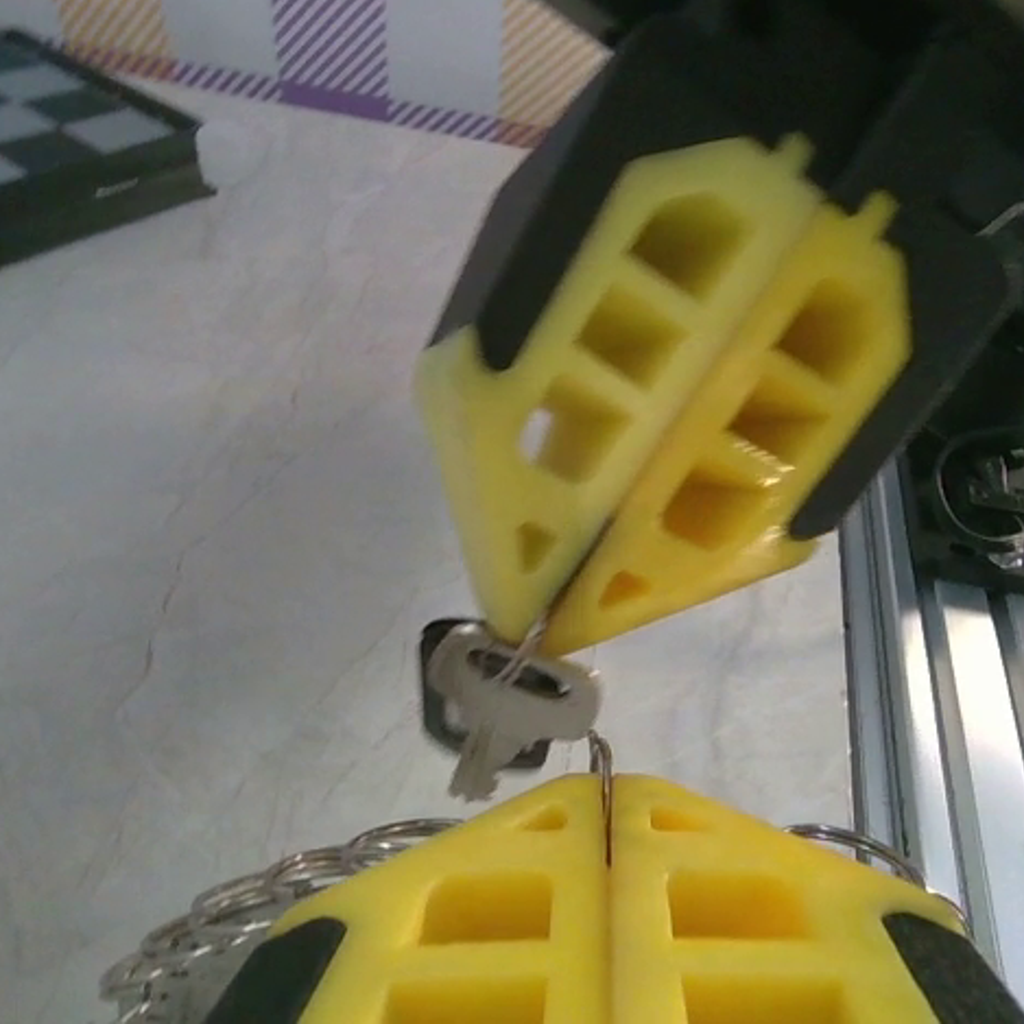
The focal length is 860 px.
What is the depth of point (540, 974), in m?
0.058
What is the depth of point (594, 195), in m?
0.084
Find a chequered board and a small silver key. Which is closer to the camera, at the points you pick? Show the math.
Chequered board: pixel (7, 116), depth ~ 45.0 cm
Small silver key: pixel (512, 706), depth ~ 11.6 cm
Compare the depths: 11.6 < 45.0
Answer: small silver key
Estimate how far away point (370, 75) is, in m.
0.657
